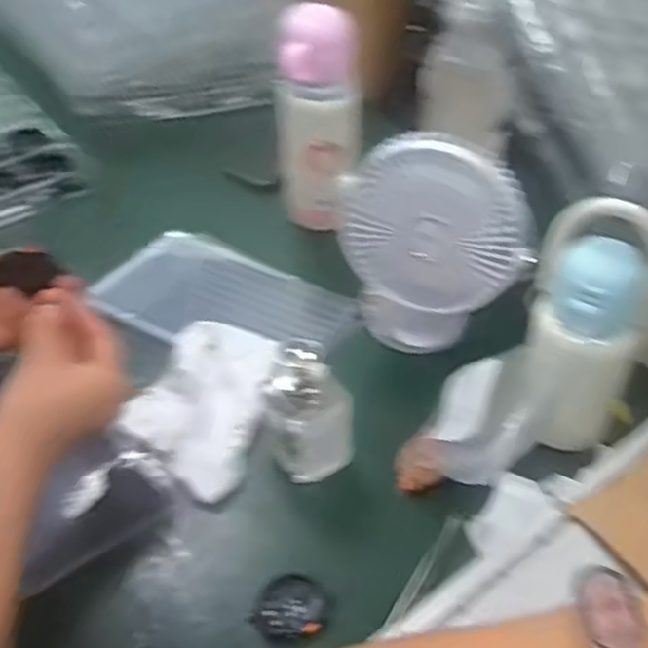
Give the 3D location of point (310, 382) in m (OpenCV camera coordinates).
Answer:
(-0.008, 0.045, 0.563)

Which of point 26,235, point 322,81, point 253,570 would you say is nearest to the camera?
point 253,570

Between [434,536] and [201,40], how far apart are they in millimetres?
701

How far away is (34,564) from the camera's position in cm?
54.4

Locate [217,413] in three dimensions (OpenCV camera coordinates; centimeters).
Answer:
(-8.4, 7.7, 63.4)

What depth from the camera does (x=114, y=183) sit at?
951 millimetres

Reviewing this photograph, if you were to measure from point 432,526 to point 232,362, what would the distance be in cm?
24.5

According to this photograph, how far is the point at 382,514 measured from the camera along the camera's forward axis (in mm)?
572

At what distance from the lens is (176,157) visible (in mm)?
999

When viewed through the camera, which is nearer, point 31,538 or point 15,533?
point 15,533

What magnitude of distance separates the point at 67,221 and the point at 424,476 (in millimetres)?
515

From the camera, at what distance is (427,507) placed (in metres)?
0.570

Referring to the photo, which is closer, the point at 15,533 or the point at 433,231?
the point at 15,533

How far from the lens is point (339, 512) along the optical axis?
580mm

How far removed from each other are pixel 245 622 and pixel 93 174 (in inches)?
23.62

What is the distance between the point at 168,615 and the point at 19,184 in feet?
1.802

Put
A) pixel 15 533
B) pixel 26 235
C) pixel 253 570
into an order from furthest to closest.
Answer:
pixel 26 235 > pixel 253 570 > pixel 15 533

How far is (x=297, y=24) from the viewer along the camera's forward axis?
705 millimetres

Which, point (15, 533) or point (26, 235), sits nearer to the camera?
point (15, 533)

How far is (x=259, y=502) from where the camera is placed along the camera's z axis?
0.591 meters

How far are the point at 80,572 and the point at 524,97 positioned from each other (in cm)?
52.6

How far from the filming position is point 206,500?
0.592m

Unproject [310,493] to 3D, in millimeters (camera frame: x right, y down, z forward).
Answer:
(-10, 137, 595)
